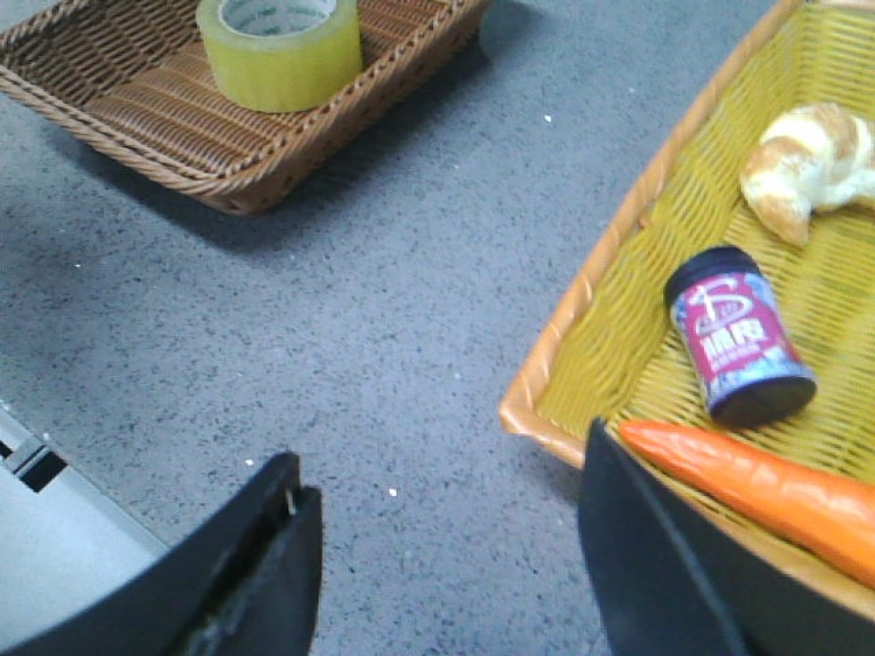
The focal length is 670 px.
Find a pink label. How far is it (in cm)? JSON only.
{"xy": [733, 328], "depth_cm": 31.0}
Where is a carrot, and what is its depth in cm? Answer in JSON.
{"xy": [818, 509], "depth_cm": 27.2}
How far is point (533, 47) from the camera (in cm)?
54.8
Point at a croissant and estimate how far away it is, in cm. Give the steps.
Position in the image: (810, 164)
Edge pixels: (783, 113), (836, 207)
Size in pixels = √((836 − 783)² + (207 − 113)²) = 108 px
Physical size ≈ 6.3 cm
Distance = focal length × physical size / size in pixels = 670 × 6.3 / 108 = 39.1 cm
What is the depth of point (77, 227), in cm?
43.4
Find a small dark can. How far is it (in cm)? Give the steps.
Position in the image: (755, 379)
Edge pixels: (694, 257), (774, 420)
Size in pixels = √((774 − 694)² + (420 − 257)²) = 182 px
Physical size ≈ 8.5 cm
Distance = focal length × physical size / size in pixels = 670 × 8.5 / 182 = 31.3 cm
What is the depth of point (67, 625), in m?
0.068
